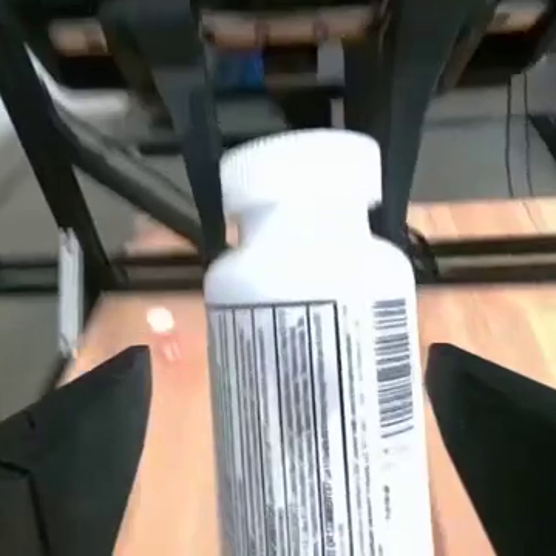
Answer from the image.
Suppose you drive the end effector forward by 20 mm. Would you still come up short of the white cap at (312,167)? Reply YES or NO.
YES.
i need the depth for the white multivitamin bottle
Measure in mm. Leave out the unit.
116
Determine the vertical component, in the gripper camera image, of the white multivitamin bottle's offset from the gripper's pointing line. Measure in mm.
12 up
